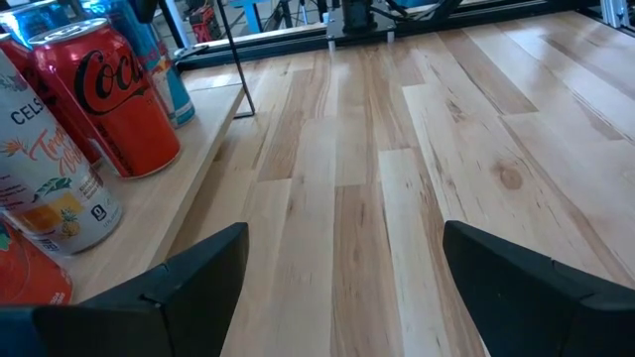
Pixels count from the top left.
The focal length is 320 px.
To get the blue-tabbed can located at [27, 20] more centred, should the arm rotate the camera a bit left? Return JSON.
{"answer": "yes"}
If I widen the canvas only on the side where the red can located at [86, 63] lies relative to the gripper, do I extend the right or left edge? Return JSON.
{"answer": "left"}
